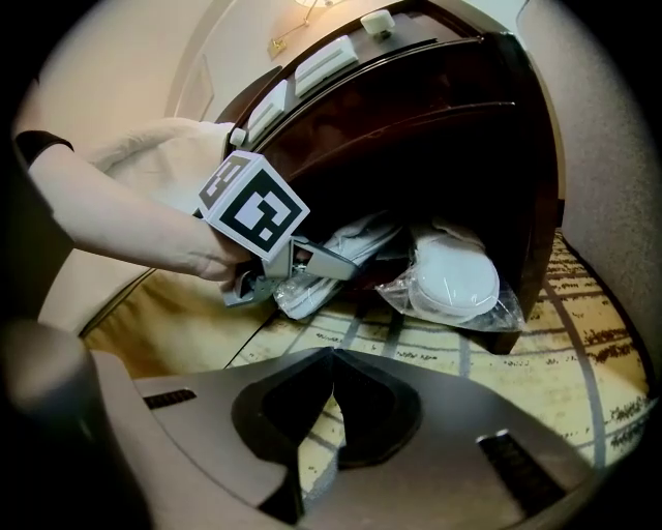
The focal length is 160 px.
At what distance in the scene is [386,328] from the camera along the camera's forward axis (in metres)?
0.287

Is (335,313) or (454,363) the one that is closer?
(454,363)

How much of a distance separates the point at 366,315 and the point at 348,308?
0.185 ft

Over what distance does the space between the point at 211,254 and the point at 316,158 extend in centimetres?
15.4

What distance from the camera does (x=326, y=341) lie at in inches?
12.38

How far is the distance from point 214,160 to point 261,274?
1.188ft

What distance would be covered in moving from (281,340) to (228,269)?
268 mm

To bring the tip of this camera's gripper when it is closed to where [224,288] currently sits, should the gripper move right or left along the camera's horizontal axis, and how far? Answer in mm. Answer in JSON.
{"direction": "left", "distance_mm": 142}

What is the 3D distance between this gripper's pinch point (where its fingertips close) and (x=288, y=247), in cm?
9.7

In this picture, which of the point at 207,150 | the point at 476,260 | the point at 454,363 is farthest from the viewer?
the point at 207,150

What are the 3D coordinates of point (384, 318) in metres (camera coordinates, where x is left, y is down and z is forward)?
(-0.110, 0.107, 0.312)

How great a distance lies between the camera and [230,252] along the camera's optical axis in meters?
0.143

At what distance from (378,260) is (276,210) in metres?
0.218

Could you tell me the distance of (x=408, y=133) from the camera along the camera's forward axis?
105 millimetres

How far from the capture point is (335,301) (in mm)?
421

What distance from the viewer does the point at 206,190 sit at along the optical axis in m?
0.112

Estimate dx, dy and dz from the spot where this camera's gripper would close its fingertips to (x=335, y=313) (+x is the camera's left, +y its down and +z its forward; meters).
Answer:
(-0.016, 0.061, 0.275)

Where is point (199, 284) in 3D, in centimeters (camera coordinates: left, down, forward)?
(29.0, 3.6, 28.0)

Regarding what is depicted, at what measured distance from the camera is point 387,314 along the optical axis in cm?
31.8

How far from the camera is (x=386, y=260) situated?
11.12 inches

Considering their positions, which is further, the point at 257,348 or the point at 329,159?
the point at 257,348

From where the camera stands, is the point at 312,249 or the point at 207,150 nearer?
the point at 312,249

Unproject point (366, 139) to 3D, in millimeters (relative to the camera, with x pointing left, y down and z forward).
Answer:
(-33, -123, 123)

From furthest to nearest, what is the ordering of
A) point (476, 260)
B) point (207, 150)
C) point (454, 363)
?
1. point (207, 150)
2. point (454, 363)
3. point (476, 260)

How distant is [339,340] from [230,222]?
11.26 inches

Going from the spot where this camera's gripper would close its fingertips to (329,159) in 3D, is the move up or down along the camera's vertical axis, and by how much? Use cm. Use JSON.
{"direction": "up", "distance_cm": 17.2}

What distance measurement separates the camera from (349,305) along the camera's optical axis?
15.27 inches
